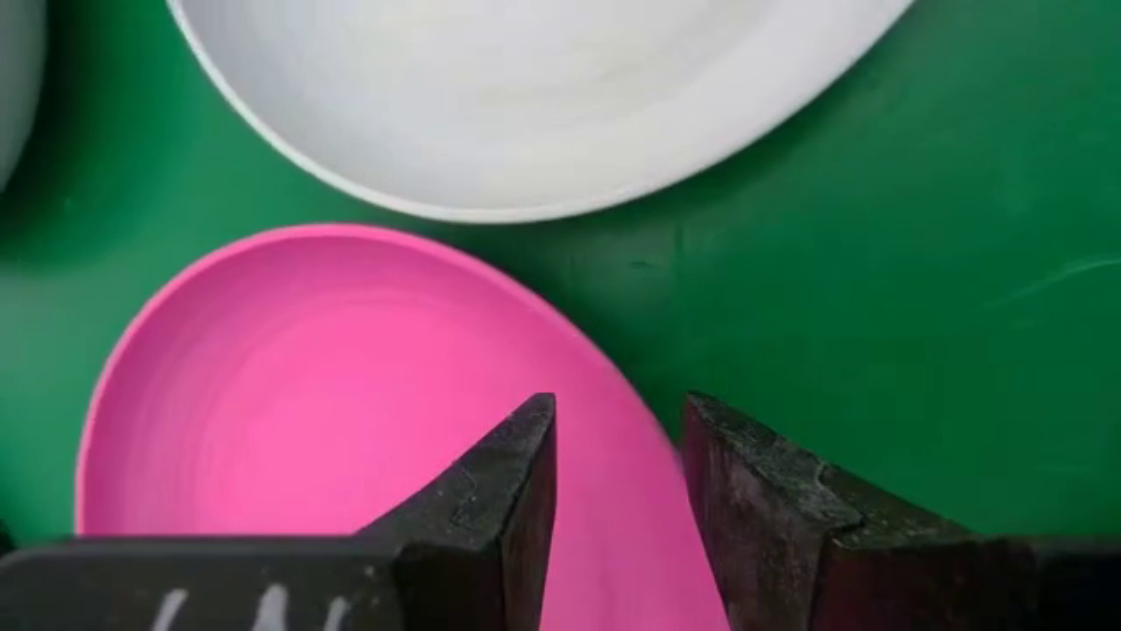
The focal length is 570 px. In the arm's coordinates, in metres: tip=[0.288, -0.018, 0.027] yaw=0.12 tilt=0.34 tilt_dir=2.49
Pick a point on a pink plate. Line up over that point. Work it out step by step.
Pink plate: at (337, 349)
Going straight down, the gripper lands at: (630, 399)
Error right in the picture ≈ -0.082 m
Error up in the picture ≈ 0.007 m
Picture right, in the arm's axes = (cos(yaw), sin(yaw)) = (cos(0.12), sin(0.12)) = (0.993, 0.120)
Picture up, in the arm's axes = (-sin(yaw), cos(yaw)) = (-0.120, 0.993)
Move = error right × picture right + error up × picture up = -0.082 × (0.993, 0.120) + 0.007 × (-0.120, 0.993) = (-0.082, -0.003) m
Target = tip + move = (0.288, -0.018) + (-0.082, -0.003) = (0.206, -0.021) m
Length of the move = √((-0.082)² + (-0.003)²) = 0.082 m
Already lined up (within 0.02 m)? 0.082 ≥ 0.02, so no
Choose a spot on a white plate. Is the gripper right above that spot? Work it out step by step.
White plate: at (477, 111)
Going straight down, the gripper lands at: (630, 399)
Error right in the picture ≈ -0.037 m
Error up in the picture ≈ 0.065 m
Picture right, in the arm's axes = (cos(yaw), sin(yaw)) = (cos(0.12), sin(0.12)) = (0.993, 0.120)
Picture up, in the arm's axes = (-sin(yaw), cos(yaw)) = (-0.120, 0.993)
Move = error right × picture right + error up × picture up = -0.037 × (0.993, 0.120) + 0.065 × (-0.120, 0.993) = (-0.045, 0.060) m
Target = tip + move = (0.288, -0.018) + (-0.045, 0.060) = (0.243, 0.042) m
Length of the move = √((-0.045)² + 0.060²) = 0.075 m
Lined up (within 0.02 m)? 0.075 ≥ 0.02, so no
